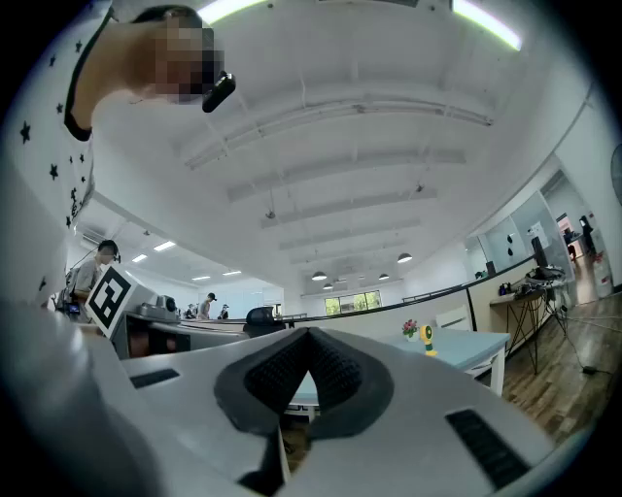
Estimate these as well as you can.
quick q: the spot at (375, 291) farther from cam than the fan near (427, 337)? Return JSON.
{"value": true}

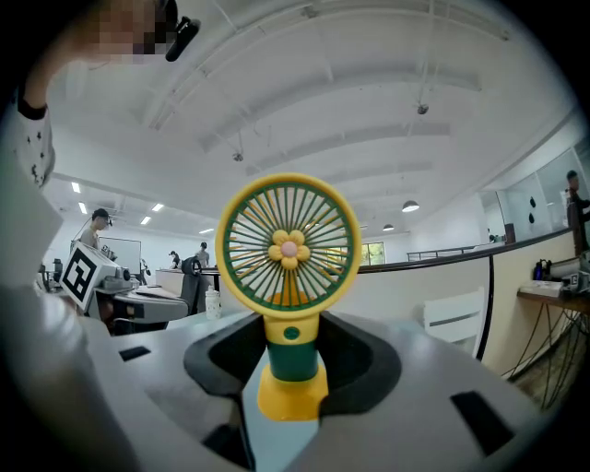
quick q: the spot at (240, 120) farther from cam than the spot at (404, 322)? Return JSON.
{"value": true}

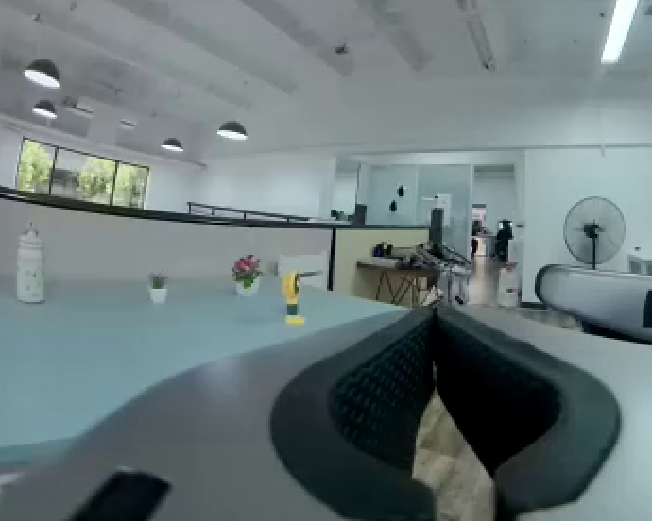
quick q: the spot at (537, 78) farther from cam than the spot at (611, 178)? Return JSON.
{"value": true}

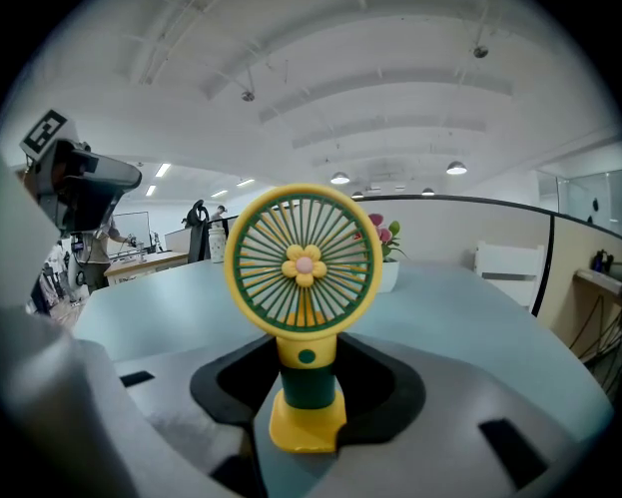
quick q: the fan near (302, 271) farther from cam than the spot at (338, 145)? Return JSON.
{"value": false}

